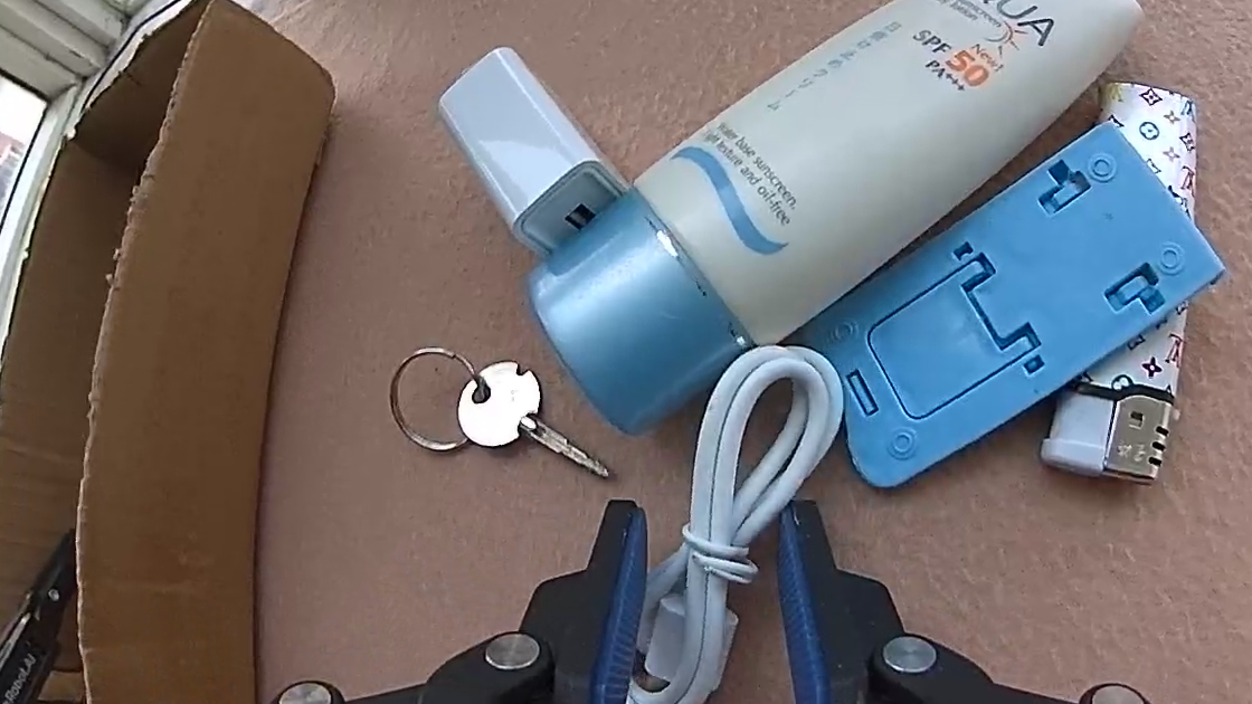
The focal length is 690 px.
Operator: To correct an aim that landed on the key located at (504,414) when the sunscreen tube was the target, which way in the image should it move, left or right?
Robot: right
Operator: To close the gap between the patterned lighter and the key located at (504,414) by moving only the patterned lighter, which way should the arm slide it in the image, right or left?
Robot: left
Operator: Is the sunscreen tube most distant from the left or right edge of the photo?
Robot: left
Operator: If this photo were printed on thin paper and viewed from the front, which side would the patterned lighter be on, right or left?
Robot: right
